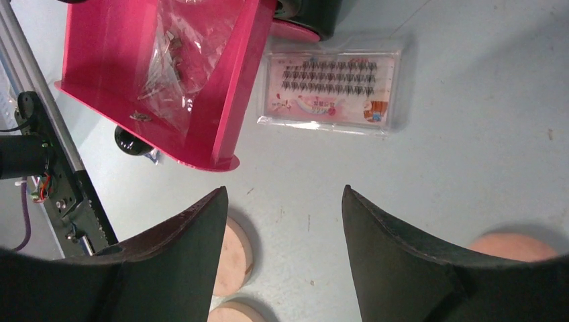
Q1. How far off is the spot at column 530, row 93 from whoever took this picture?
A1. 18.3 cm, roughly.

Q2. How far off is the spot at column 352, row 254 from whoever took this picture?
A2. 12.5 cm, roughly.

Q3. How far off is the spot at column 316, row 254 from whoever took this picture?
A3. 26.4 cm, roughly.

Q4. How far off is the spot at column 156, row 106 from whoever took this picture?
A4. 22.2 cm, roughly.

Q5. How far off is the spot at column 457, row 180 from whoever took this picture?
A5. 20.6 cm, roughly.

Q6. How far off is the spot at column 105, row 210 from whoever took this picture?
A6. 40.4 cm, roughly.

